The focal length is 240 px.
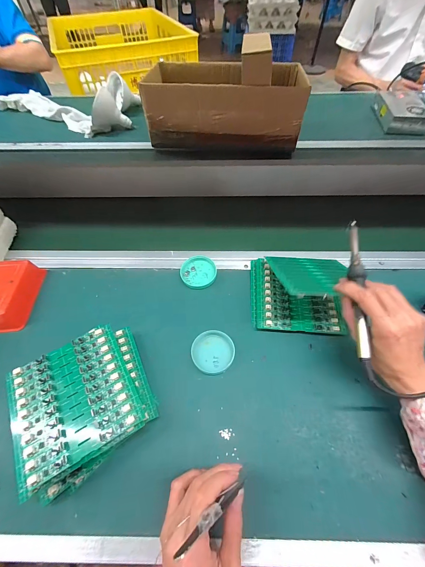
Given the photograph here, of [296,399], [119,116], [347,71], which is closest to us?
[296,399]

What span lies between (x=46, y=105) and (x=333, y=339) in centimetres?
118.6

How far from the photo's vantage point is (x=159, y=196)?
28.42 inches

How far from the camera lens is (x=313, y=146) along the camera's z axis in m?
0.812

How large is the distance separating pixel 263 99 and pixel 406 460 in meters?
0.738

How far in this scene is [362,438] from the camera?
31.1 centimetres

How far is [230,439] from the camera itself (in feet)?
1.026

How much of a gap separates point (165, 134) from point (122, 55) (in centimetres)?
75.8

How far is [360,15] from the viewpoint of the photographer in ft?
3.205

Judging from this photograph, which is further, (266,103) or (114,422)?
(266,103)

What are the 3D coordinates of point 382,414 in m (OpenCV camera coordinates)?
(0.226, 0.175, 0.324)

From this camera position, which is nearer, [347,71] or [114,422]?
[114,422]

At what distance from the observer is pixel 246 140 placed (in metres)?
0.680

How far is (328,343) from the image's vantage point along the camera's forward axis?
1.235 ft

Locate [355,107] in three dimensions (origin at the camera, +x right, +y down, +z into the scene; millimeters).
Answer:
(515, -634, 875)

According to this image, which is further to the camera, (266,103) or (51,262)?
(266,103)

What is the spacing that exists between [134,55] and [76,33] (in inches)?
30.11

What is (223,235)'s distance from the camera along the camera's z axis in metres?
0.792

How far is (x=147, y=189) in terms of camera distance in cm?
70.8

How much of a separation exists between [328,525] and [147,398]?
0.248 m

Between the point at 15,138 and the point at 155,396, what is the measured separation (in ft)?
3.305

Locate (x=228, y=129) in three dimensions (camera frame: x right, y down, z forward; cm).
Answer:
(4.4, -41.0, 64.8)

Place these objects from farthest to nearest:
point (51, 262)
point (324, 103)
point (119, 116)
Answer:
point (324, 103) → point (119, 116) → point (51, 262)
